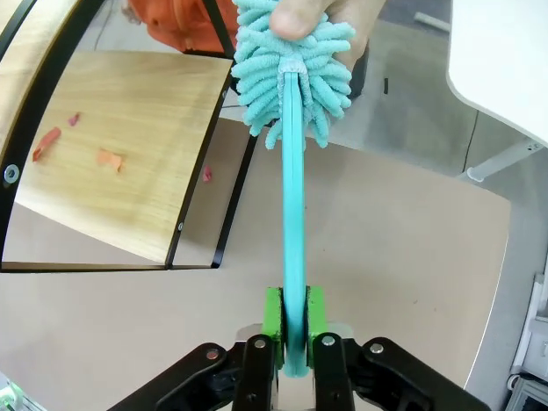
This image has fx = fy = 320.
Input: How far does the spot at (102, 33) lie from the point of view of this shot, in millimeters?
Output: 1544 mm
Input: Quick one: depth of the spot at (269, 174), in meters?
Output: 0.428 m
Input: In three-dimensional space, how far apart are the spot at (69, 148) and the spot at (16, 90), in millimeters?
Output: 234 mm
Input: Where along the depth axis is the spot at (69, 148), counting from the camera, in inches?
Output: 11.3 in
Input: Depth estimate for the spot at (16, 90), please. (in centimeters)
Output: 8.7 cm
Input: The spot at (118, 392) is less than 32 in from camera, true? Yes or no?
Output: yes
